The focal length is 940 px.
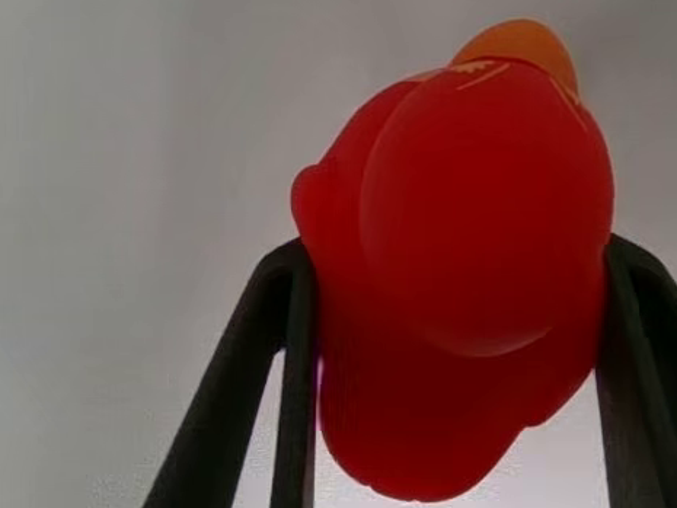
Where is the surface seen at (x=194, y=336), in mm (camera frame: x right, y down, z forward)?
(-27, 16, 174)

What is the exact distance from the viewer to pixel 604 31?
0.550ft

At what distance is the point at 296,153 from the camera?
171 mm

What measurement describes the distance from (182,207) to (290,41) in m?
0.036

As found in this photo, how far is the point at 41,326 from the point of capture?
17.6cm

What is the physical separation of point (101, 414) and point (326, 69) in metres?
0.076

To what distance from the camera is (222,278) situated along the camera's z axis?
6.82 inches

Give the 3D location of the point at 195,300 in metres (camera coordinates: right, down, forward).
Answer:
(-0.026, 0.009, 0.174)

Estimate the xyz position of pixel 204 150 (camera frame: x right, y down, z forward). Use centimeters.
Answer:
(-2.4, -1.9, 17.3)

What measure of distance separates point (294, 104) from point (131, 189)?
3.4cm

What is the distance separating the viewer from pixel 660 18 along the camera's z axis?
0.167m

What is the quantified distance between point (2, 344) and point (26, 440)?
19 mm

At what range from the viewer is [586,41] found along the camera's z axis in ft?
0.551

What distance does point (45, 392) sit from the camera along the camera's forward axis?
0.177 m

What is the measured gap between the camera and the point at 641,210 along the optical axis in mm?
168

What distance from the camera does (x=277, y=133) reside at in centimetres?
17.2
